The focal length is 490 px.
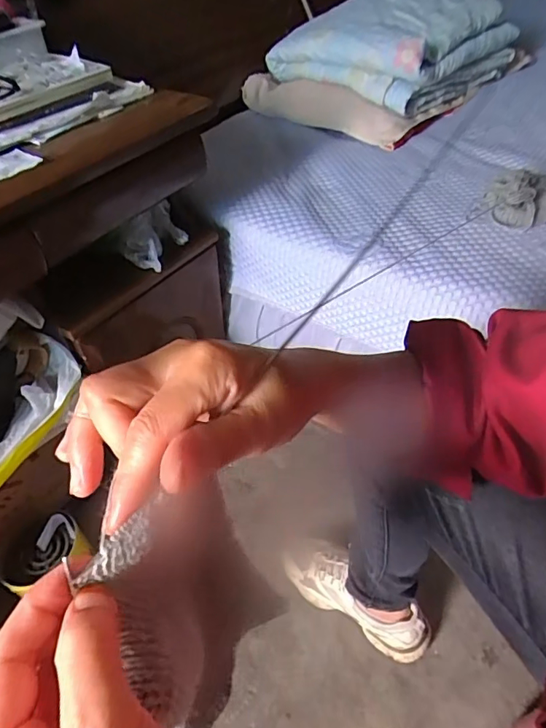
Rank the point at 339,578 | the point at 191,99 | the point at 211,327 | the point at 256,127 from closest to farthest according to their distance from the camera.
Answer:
the point at 191,99
the point at 339,578
the point at 211,327
the point at 256,127

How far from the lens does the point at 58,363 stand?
731mm

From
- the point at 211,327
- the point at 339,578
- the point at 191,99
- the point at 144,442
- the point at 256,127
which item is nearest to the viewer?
the point at 144,442

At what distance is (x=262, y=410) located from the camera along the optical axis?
23.0cm

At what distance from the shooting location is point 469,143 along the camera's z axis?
1.037 meters

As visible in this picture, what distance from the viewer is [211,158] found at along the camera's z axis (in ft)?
3.734

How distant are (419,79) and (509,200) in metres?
0.430

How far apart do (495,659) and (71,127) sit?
983 millimetres

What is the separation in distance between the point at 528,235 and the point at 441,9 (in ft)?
2.368

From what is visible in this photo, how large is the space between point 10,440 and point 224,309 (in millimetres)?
461

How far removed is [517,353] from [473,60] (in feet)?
3.453

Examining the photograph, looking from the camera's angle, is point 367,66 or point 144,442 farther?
point 367,66

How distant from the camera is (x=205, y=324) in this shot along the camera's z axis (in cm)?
97.6

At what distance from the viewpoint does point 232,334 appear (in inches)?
39.37

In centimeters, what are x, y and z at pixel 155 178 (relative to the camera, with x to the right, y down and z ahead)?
(-16.8, -26.5, 68.2)

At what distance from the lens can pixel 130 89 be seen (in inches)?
27.38

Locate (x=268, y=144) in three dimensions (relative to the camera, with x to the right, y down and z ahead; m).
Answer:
(-0.011, -0.519, 1.136)

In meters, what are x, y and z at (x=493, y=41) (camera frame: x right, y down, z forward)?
(0.513, -0.755, 1.130)

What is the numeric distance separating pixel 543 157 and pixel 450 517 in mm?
792

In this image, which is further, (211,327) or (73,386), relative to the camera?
(211,327)

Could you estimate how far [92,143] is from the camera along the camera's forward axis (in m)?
0.642

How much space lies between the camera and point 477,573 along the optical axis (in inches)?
18.53

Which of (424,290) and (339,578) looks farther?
(339,578)
